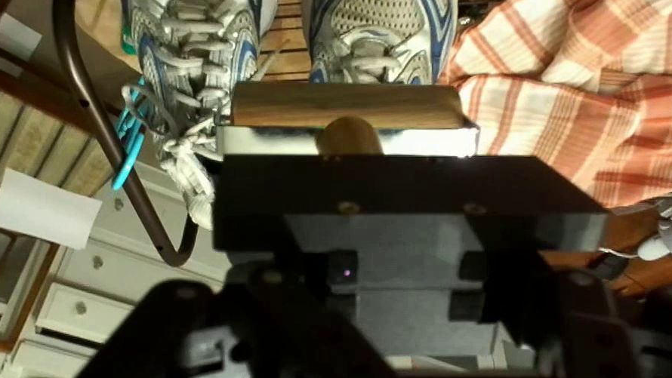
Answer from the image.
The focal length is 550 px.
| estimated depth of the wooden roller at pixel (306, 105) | 8 in |
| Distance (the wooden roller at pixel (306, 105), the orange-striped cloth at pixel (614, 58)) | 12 in |
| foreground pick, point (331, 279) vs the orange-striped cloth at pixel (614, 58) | point (331, 279) |
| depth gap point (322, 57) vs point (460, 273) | 9 in |
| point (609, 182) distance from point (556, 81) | 5 in |
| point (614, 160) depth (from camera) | 20 in |
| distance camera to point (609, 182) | 21 in |
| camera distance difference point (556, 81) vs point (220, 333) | 13 in |
